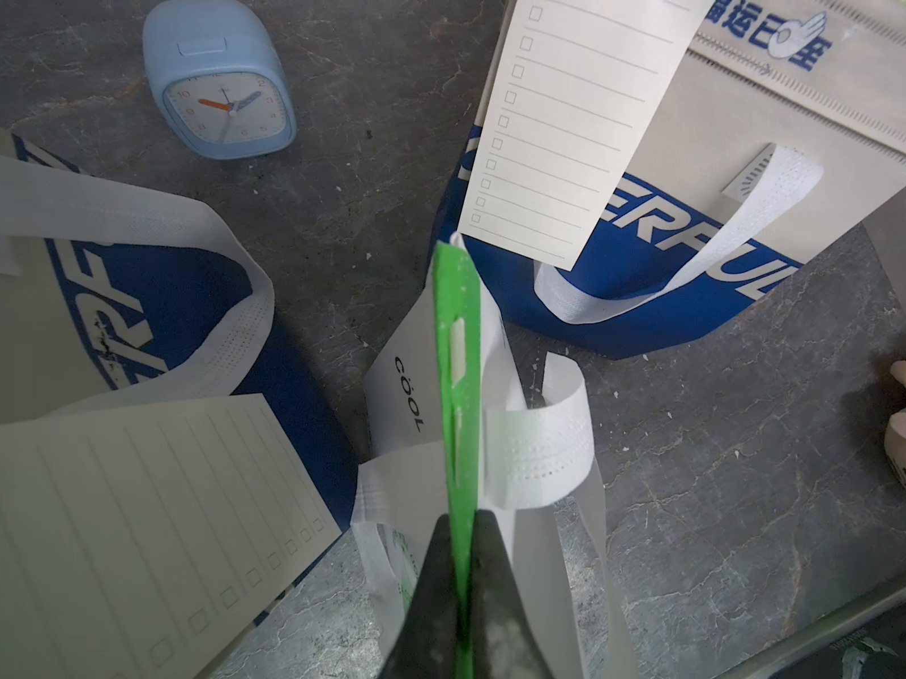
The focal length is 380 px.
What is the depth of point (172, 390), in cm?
15.0
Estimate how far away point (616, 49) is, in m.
0.150
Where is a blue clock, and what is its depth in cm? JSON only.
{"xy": [221, 77], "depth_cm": 28.1}
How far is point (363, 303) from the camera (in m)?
0.342
